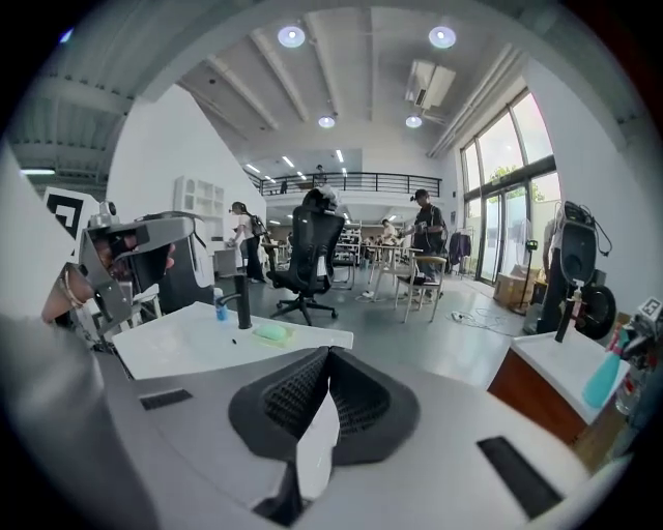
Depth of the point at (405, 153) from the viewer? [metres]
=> About 5.12 meters
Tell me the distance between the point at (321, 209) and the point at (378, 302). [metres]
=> About 1.50 meters
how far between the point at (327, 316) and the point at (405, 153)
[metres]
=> About 6.91 meters
